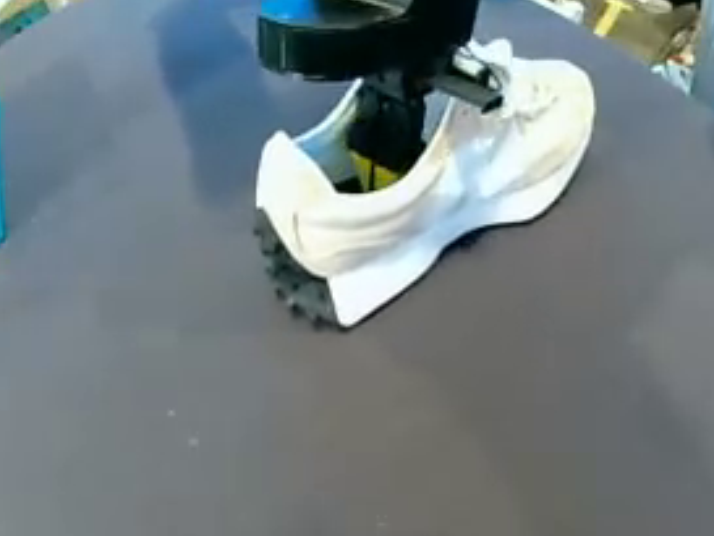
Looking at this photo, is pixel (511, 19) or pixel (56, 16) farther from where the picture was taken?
pixel (56, 16)
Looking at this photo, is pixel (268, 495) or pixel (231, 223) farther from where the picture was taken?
pixel (231, 223)
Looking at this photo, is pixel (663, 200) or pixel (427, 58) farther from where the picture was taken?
pixel (663, 200)
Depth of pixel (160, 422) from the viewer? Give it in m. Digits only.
0.33
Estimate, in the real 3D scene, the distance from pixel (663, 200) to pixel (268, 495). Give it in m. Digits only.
0.36
